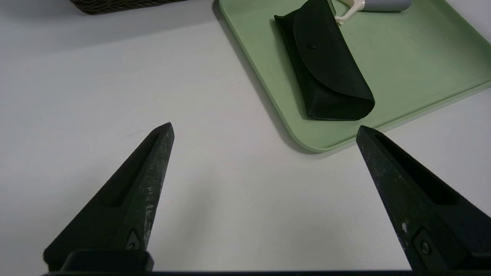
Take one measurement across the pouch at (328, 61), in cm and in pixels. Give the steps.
Actual size ≈ 6.8 cm
Endpoints: (295, 77), (350, 52)
Size in pixels = √((350 − 295)² + (77 − 52)²) = 60 px
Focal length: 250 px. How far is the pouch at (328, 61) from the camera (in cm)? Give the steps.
Depth = focal length × actual size / size in pixels = 250 × 6.8 / 60 = 28.3 cm
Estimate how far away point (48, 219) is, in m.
0.203
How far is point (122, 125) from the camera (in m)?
0.248
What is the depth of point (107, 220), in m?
0.069
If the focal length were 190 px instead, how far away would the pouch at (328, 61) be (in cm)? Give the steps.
Depth = focal length × actual size / size in pixels = 190 × 6.8 / 60 = 21.5 cm
